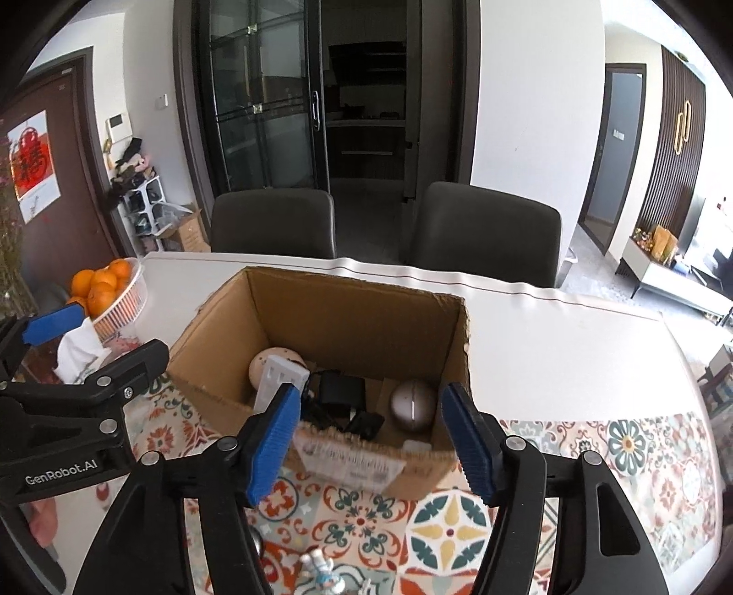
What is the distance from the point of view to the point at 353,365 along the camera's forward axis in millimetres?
343

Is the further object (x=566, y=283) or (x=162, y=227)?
(x=566, y=283)

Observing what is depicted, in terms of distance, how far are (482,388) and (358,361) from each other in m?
0.168

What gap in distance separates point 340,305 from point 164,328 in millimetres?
392

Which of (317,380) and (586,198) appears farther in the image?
(586,198)

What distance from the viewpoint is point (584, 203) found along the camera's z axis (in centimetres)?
255.6

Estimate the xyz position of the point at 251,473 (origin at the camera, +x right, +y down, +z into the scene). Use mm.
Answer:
(-31, 41, 61)

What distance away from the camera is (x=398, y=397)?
0.985 feet

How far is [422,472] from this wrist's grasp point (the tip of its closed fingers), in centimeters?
8.0

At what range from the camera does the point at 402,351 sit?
0.303 m

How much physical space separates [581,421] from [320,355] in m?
0.371

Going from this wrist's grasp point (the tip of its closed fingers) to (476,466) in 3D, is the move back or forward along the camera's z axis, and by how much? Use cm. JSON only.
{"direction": "back", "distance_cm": 6.1}

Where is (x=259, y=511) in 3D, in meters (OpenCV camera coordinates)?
(-0.120, 0.210, 0.232)

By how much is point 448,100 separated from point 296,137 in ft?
2.620

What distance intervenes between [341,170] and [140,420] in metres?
3.277

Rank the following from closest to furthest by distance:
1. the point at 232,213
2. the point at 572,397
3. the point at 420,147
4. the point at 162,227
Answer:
the point at 572,397 < the point at 232,213 < the point at 420,147 < the point at 162,227

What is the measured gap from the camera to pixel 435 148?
4.101ft

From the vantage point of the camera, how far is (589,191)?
2.428 m

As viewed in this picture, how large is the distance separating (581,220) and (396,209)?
2447 millimetres

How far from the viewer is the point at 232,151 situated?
1.309m

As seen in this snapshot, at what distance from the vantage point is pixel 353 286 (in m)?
0.264

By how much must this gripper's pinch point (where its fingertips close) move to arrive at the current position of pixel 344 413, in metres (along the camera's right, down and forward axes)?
(-0.030, 0.073, 0.170)

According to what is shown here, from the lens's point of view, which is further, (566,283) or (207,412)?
(566,283)

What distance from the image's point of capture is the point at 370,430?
0.257m

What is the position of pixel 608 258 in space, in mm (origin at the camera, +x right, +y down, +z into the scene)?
(2373, -564, 2039)

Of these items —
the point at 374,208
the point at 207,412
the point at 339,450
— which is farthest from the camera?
the point at 374,208

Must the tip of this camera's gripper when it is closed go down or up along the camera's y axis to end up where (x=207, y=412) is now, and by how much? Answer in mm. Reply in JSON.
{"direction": "down", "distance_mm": 50}
